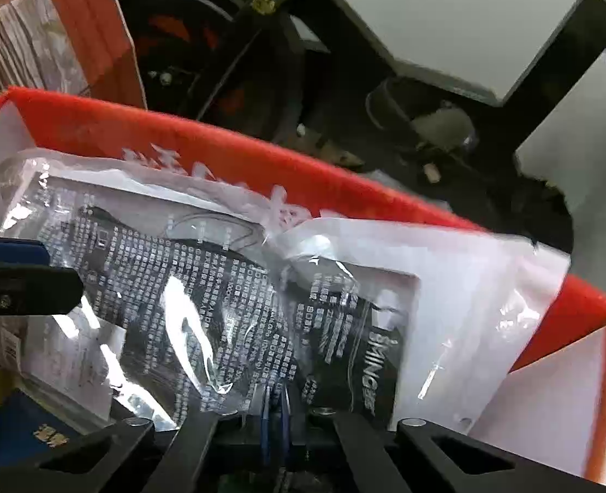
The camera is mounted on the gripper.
the depth at the spot at column 498, row 185?
A) 15.4 cm
B) 31.3 cm
C) 63.7 cm
=> C
the depth at the spot at column 32, row 463?
A) 4.0 cm
B) 6.0 cm
=> B
the depth at the spot at column 231, row 41?
A) 59.9 cm
B) 31.1 cm
=> A
the depth at the spot at column 329, row 342?
A) 8.7 cm
B) 13.3 cm
=> B
the depth at the spot at column 271, row 10?
A) 52.4 cm
B) 107.7 cm
=> A
the depth at the spot at column 531, row 392?
A) 6.4 cm
B) 3.1 cm
C) 13.3 cm
=> C
